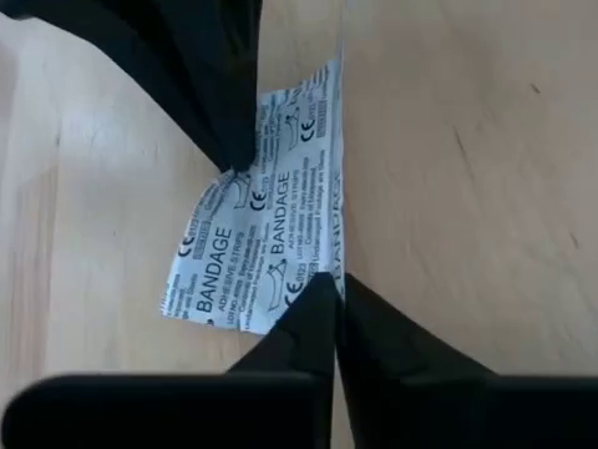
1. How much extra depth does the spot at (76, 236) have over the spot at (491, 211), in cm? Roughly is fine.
7 cm
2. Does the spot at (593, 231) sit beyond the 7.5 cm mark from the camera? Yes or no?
yes
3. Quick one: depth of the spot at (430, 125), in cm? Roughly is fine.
12 cm
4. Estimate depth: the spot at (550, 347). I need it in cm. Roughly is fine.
9 cm
